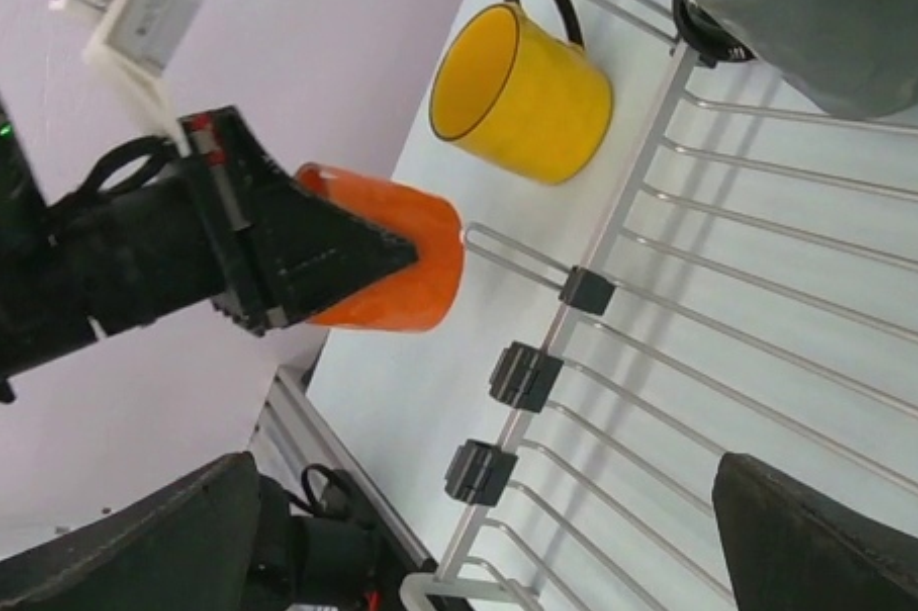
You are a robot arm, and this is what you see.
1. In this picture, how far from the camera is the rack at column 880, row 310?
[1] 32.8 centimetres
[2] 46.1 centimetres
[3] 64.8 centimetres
[1] 32.8 centimetres
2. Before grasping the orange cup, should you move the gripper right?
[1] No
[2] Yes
[1] No
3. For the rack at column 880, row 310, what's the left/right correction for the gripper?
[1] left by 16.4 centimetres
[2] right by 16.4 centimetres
[2] right by 16.4 centimetres
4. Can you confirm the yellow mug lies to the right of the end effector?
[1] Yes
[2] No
[1] Yes
